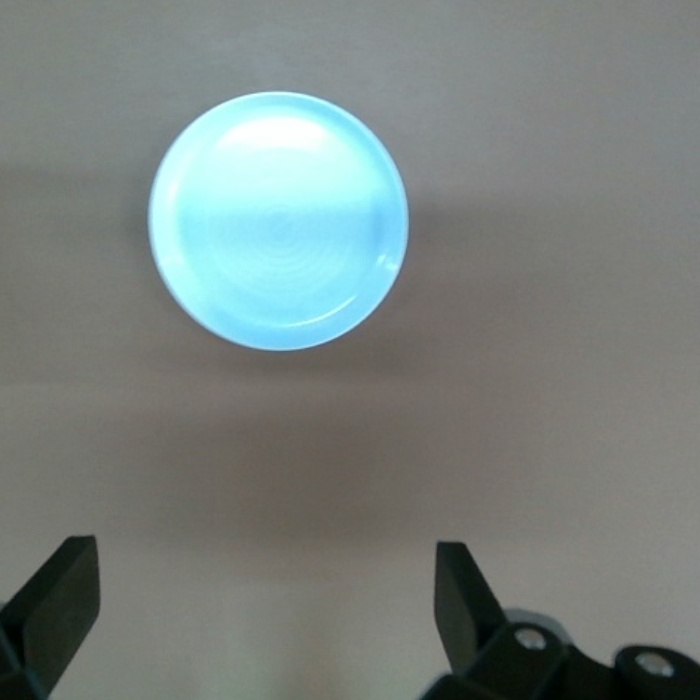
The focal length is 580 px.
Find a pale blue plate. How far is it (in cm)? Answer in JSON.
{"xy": [278, 210], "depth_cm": 43.1}
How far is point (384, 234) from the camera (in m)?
0.434
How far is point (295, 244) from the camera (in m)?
0.439
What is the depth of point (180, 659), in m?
0.578
